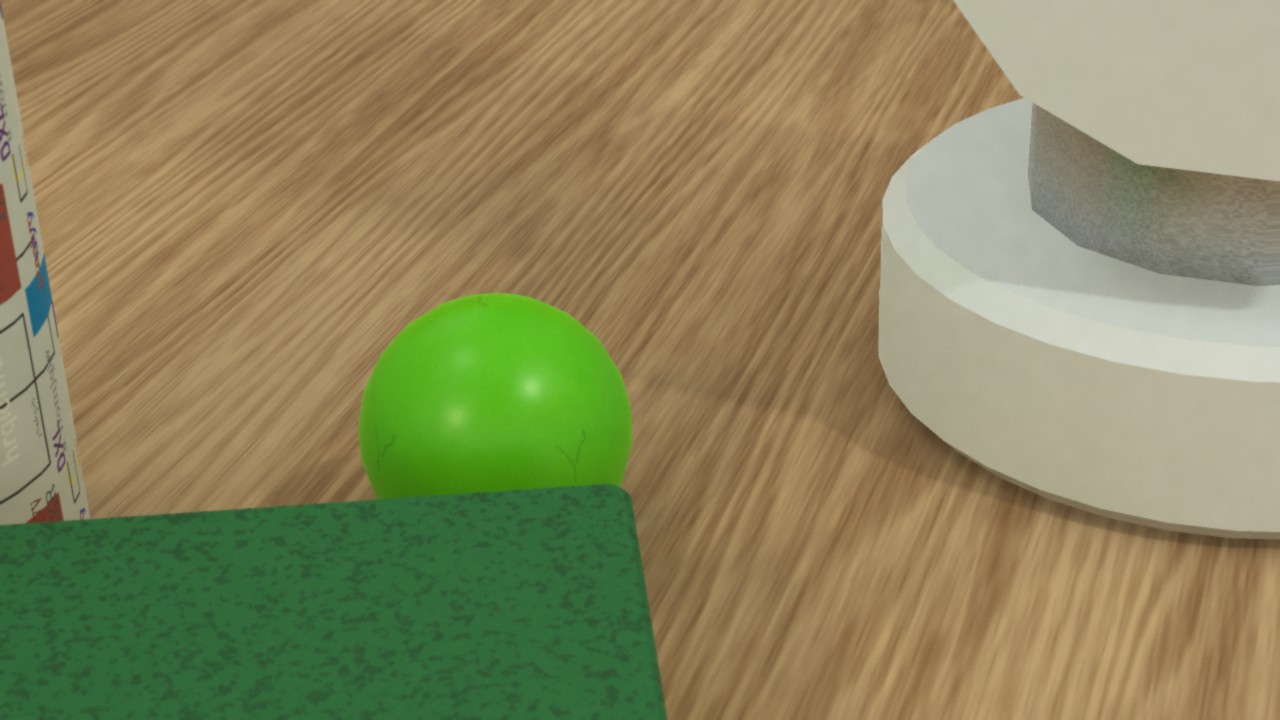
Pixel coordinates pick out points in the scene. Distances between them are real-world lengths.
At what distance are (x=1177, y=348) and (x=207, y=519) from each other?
0.149 m

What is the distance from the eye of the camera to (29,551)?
11.19 inches

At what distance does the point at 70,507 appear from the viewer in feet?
1.074

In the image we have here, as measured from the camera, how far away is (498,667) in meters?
0.259

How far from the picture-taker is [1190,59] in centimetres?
31.5

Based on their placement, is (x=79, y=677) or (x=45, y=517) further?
(x=45, y=517)

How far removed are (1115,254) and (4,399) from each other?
17.9 centimetres

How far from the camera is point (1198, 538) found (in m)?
0.342

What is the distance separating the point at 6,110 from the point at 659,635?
123 millimetres

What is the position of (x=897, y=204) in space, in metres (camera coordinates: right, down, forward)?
(0.046, -0.028, 0.379)

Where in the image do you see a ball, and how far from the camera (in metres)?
[493, 403], 0.314 metres

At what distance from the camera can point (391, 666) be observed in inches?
10.21

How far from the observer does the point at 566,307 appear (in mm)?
421

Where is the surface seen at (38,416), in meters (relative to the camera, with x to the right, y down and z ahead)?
(-0.089, 0.008, 0.315)

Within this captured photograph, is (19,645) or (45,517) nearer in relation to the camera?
(19,645)

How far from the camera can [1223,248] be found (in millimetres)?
343

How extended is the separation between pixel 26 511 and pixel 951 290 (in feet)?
0.497

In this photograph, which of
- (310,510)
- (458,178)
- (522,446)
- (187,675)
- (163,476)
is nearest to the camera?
(187,675)
